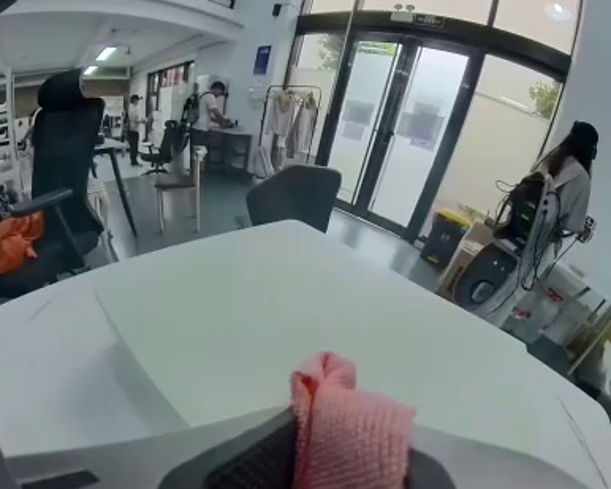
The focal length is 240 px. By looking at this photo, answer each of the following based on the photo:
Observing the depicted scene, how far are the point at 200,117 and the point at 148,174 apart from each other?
126.4cm

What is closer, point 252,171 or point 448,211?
point 448,211

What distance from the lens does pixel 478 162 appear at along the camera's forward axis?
91.32 inches

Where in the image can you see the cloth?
(345, 469)

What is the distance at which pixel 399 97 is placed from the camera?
2.678 metres

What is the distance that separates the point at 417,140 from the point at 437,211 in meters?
0.920

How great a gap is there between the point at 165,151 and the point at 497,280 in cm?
530.8

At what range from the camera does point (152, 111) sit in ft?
17.755

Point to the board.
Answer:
(277,312)

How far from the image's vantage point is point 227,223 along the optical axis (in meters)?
2.357

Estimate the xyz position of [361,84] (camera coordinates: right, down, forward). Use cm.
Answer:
(71.1, -212.2, 291.9)

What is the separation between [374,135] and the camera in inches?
117.38

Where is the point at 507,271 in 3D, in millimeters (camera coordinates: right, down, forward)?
(1163, 110, 1133)

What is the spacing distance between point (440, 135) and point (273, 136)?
8.033ft

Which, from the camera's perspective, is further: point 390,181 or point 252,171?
point 252,171

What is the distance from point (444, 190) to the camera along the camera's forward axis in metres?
2.632

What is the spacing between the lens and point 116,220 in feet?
6.791

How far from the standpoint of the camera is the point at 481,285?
4.065ft
